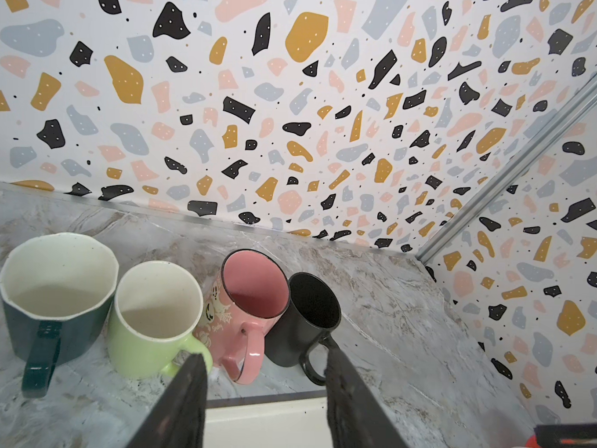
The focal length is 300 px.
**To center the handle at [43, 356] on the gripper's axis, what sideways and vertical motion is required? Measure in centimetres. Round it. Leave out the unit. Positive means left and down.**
(16, 10)

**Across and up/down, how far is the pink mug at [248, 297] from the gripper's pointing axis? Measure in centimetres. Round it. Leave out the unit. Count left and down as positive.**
(2, 20)

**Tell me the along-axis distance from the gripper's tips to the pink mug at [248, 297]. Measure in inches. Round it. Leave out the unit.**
9

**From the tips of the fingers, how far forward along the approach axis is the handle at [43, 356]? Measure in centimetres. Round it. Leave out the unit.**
9

